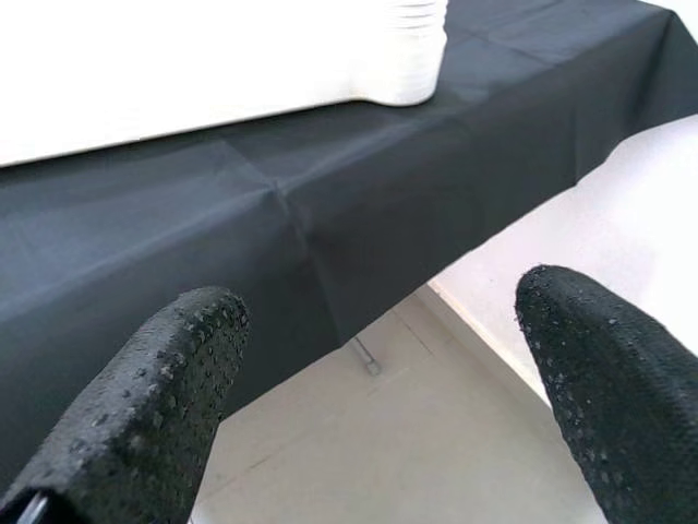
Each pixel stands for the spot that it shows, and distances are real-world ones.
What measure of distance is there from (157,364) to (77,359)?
17.3cm

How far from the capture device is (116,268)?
0.207 meters

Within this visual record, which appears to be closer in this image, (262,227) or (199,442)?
(199,442)

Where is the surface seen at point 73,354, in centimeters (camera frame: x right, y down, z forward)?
(-12.9, 4.3, 20.3)

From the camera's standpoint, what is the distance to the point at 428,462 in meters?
0.821

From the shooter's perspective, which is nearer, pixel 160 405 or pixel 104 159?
pixel 160 405

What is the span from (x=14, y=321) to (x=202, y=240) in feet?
0.280

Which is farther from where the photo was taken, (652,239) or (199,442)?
(652,239)

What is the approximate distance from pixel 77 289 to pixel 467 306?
0.757 metres

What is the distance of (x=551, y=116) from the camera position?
0.357 m

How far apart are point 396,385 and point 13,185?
31.36 inches

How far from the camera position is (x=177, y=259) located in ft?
0.723

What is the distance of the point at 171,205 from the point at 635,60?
1.416 feet

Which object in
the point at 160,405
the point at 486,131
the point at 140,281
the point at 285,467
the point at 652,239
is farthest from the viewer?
the point at 285,467

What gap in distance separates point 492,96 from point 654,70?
236mm

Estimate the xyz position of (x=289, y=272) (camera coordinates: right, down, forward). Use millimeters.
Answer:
(-37, 7, 258)

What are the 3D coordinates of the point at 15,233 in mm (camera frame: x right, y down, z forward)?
(-162, -13, 212)

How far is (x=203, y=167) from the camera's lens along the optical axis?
251mm

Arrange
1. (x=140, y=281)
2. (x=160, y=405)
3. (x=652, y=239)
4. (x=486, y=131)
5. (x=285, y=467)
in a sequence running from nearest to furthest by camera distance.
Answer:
(x=160, y=405) → (x=140, y=281) → (x=486, y=131) → (x=652, y=239) → (x=285, y=467)

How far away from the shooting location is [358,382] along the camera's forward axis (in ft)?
3.034

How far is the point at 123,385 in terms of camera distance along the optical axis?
0.204 ft

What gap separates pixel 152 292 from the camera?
0.216 m

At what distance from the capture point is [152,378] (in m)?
0.064
